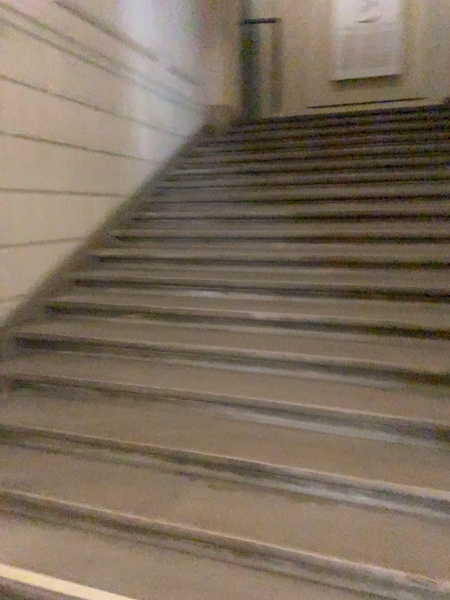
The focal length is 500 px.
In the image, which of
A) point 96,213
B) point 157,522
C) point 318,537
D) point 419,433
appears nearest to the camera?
point 318,537

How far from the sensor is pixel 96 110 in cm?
408

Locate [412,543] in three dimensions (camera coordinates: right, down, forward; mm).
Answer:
(654, 861, 1760)

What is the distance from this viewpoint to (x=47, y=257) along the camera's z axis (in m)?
3.54

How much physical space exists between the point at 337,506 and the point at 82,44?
3707mm

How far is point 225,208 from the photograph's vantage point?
13.9ft

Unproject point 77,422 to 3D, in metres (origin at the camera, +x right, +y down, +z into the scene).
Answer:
(-0.73, 0.61, 2.47)

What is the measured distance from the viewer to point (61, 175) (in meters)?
3.66

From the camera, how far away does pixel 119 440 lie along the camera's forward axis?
2.34 metres

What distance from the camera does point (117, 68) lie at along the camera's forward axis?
4395mm

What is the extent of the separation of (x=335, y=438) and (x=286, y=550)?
59 cm

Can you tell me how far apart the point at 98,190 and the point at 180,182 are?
1013 millimetres

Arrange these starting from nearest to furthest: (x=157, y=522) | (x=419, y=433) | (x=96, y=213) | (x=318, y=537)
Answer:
(x=318, y=537)
(x=157, y=522)
(x=419, y=433)
(x=96, y=213)

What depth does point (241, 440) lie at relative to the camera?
7.38ft

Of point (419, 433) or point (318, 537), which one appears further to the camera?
point (419, 433)

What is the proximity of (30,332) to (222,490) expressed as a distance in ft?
5.13

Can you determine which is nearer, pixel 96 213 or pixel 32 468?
pixel 32 468

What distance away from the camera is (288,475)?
6.79ft

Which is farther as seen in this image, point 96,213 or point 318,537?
point 96,213

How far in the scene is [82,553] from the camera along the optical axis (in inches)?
76.1

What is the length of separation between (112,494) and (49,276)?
6.24 ft

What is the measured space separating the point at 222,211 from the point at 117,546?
285 centimetres

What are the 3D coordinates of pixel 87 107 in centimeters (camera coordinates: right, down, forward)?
(-109, -150, 395)
